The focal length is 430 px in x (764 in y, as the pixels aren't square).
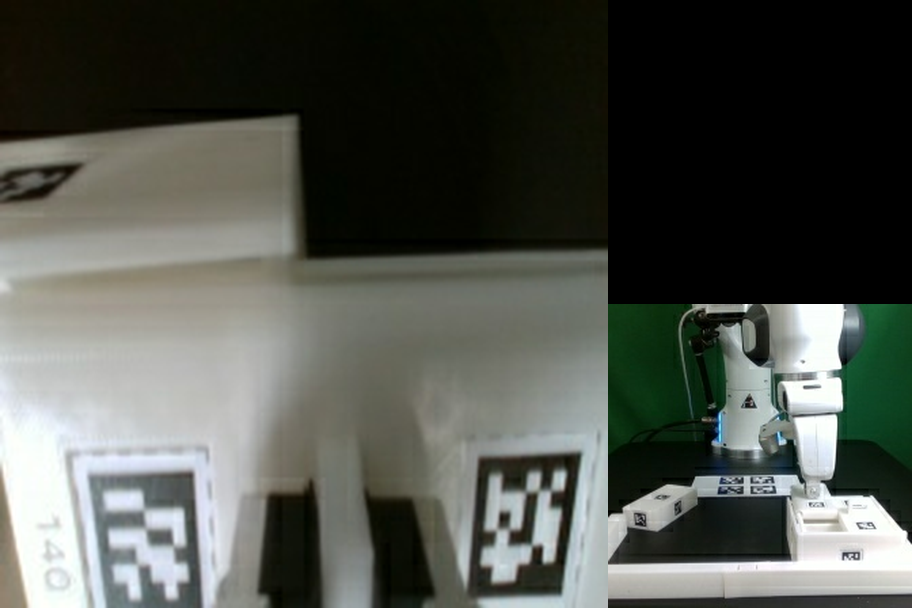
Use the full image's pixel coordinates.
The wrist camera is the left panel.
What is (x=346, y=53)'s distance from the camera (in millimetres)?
120

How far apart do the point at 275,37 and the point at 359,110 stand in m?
0.026

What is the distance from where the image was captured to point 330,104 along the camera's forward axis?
0.405 feet

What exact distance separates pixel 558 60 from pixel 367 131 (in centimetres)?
5.3

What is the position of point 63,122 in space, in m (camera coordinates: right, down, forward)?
(-0.072, -0.029, 0.126)

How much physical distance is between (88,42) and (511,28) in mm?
118

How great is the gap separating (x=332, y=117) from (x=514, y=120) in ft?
0.170

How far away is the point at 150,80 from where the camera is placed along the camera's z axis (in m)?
0.123

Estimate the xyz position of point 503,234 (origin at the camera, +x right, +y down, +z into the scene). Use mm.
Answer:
(59, -11, 131)

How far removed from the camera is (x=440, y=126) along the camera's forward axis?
124mm

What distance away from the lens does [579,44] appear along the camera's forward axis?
118mm

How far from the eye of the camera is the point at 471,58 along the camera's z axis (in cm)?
12.0

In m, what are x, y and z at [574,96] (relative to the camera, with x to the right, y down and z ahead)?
(0.075, -0.032, 0.121)

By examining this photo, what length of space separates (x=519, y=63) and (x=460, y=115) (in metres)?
0.017

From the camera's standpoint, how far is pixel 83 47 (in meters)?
0.122

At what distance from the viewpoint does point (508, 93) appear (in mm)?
121

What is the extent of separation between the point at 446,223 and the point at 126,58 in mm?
97

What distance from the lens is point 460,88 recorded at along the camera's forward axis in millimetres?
122
